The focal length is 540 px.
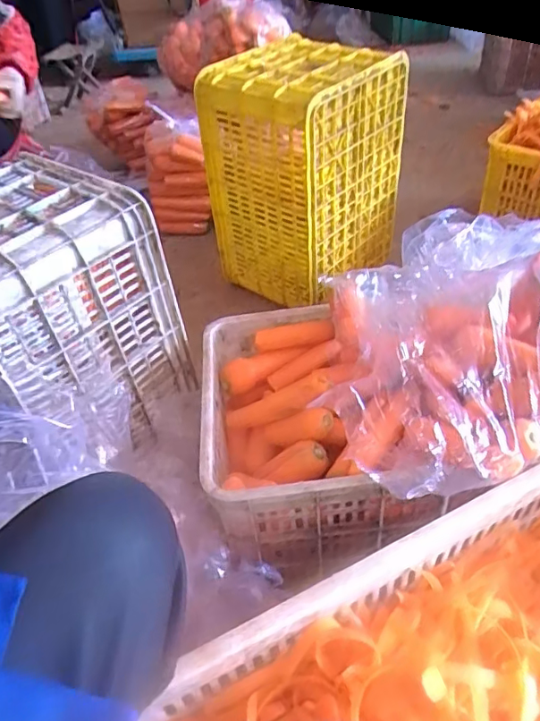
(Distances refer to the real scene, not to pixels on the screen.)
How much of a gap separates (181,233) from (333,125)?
722mm

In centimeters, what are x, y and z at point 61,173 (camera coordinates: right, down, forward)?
(-31.4, -28.2, 80.4)

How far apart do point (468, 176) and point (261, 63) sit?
933 mm

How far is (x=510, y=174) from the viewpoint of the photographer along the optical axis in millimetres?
1301

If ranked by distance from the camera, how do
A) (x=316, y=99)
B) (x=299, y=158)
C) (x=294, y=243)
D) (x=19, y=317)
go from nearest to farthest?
(x=19, y=317)
(x=316, y=99)
(x=299, y=158)
(x=294, y=243)

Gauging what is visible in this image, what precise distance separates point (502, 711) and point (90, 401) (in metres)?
0.60

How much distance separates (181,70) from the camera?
1595 mm

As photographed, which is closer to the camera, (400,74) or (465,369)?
(465,369)

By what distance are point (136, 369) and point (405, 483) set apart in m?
0.45

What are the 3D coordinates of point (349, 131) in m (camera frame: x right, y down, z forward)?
(0.155, -0.447, 1.047)

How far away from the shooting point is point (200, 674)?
463 millimetres

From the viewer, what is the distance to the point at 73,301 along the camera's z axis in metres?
0.70

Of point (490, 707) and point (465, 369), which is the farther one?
point (465, 369)

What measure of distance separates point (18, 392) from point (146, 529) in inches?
14.23

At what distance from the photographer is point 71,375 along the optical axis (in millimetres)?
727

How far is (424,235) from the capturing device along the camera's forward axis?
41.16 inches

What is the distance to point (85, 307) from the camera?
71.9 cm

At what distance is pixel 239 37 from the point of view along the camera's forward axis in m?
1.35

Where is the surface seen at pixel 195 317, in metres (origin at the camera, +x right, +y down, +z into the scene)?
(-0.202, -0.117, 1.446)

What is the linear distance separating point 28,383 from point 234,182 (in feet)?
2.21

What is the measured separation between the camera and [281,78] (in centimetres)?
103.2

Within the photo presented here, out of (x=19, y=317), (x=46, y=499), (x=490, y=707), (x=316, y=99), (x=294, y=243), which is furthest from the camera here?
(x=294, y=243)
